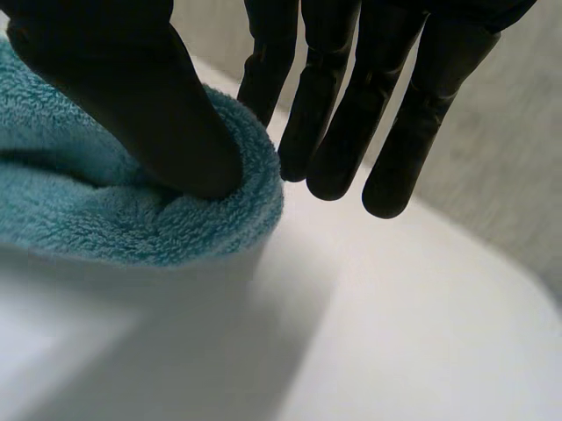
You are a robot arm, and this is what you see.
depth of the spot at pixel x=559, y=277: 0.593m.
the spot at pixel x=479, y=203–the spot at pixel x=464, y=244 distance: 0.095m.
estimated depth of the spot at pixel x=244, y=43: 0.674m.
